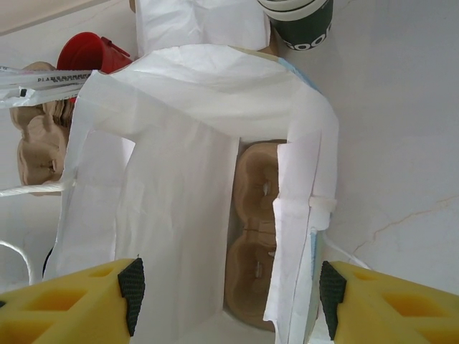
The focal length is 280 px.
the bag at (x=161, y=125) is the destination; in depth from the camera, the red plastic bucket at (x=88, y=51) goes closer
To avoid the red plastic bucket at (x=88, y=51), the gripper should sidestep right.
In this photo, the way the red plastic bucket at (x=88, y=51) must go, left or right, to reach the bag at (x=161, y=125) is right.
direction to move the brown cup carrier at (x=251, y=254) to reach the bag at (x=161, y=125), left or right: left
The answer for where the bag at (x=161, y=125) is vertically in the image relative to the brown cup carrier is up.
